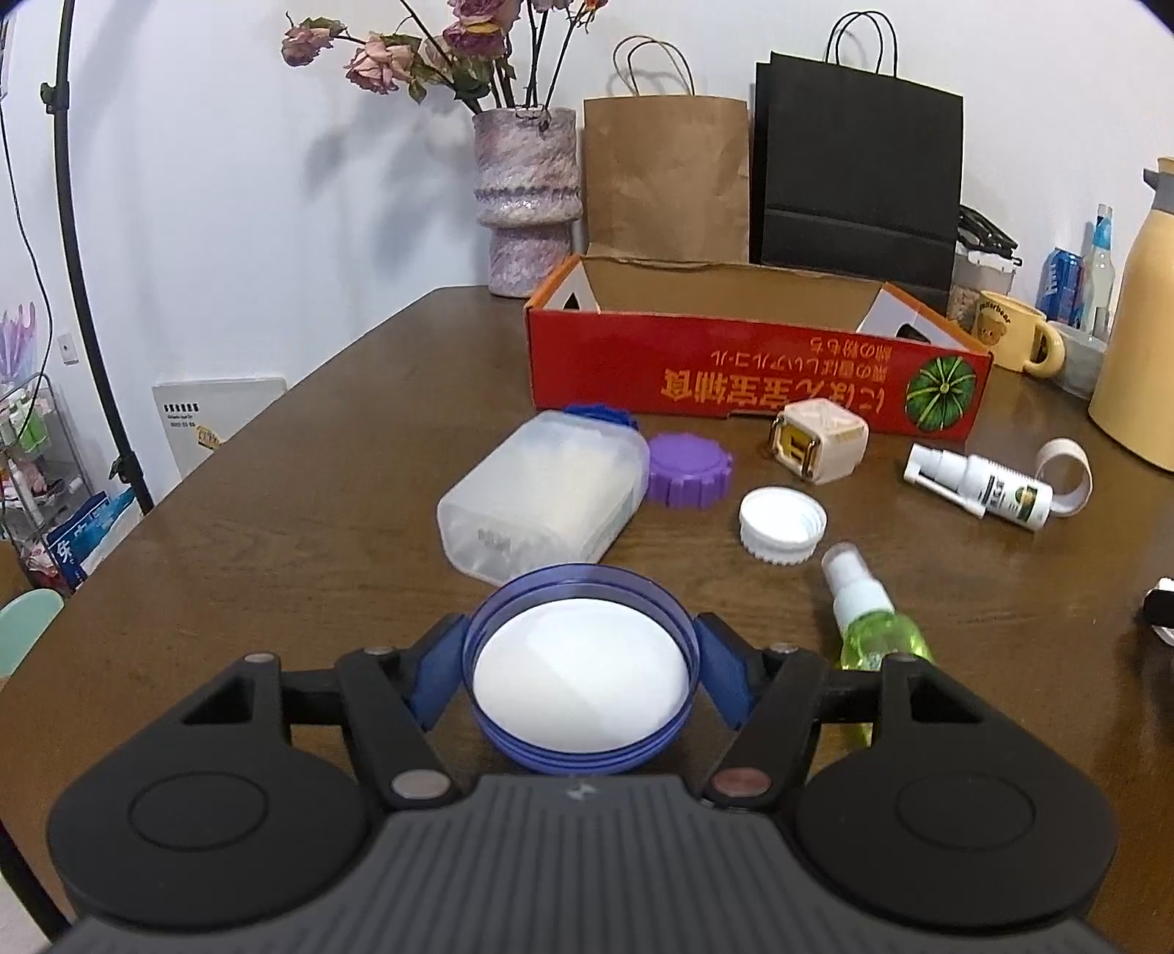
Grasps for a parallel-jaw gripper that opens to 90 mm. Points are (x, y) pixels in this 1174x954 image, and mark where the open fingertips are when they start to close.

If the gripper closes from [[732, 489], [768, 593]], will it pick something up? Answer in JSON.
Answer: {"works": false, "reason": "blocked"}

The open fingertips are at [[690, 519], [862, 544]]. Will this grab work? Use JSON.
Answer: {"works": true}

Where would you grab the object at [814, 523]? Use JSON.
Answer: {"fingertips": [[717, 520], [839, 551]]}

